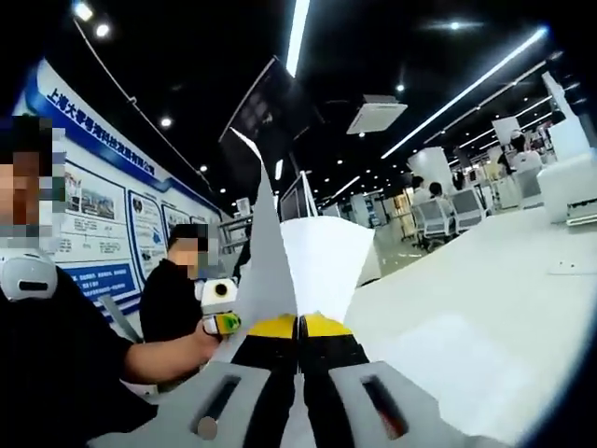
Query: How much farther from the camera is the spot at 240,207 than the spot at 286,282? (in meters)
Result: 4.7
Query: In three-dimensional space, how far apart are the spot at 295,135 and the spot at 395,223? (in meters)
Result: 4.7
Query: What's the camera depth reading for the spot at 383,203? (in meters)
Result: 4.8
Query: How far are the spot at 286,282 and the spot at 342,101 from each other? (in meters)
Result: 3.3
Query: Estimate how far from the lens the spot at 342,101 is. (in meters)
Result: 2.6
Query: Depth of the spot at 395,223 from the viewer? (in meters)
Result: 4.6
